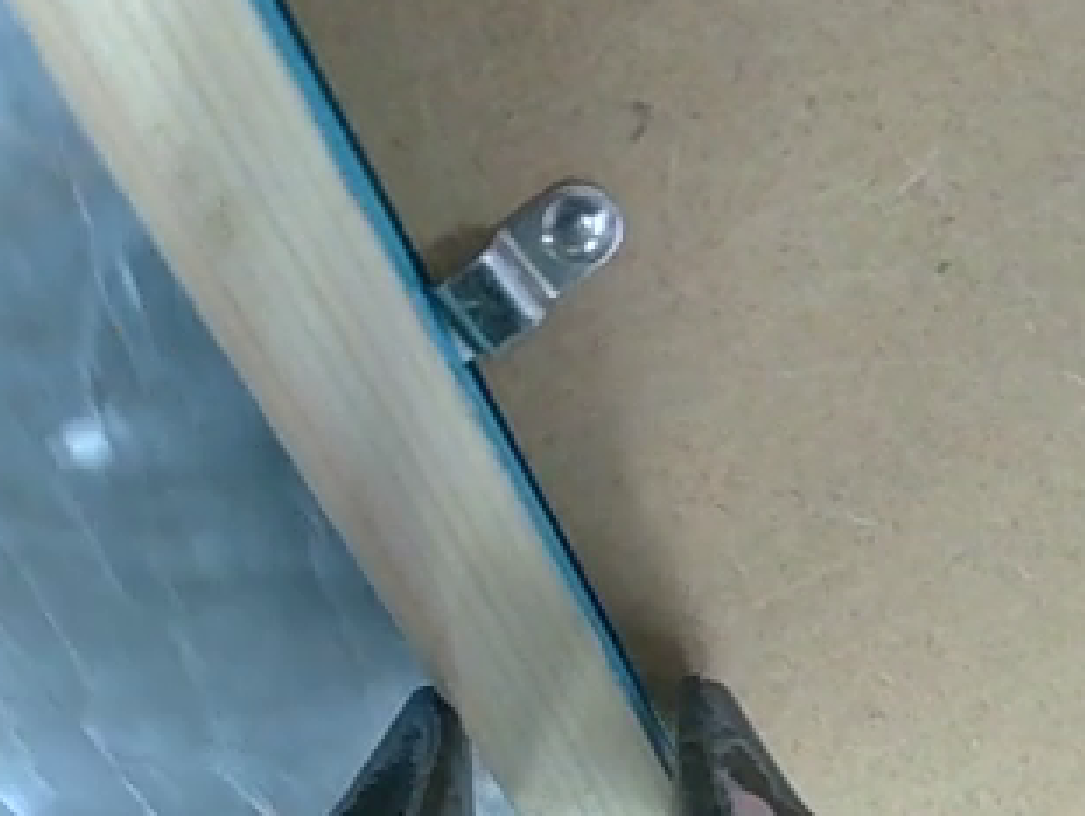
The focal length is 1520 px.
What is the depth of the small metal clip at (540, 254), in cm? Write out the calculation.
Real size ≈ 1.8 cm
Edges: (455, 332), (608, 193)
Size in the image = √((608 − 455)² + (332 − 193)²) = 207 px
Distance = focal length × real size ÷ size in the image = 1520 × 1.8 ÷ 207 = 13.2 cm
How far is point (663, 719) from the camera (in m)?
0.159
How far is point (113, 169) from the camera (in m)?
0.119
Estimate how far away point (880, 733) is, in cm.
16.5
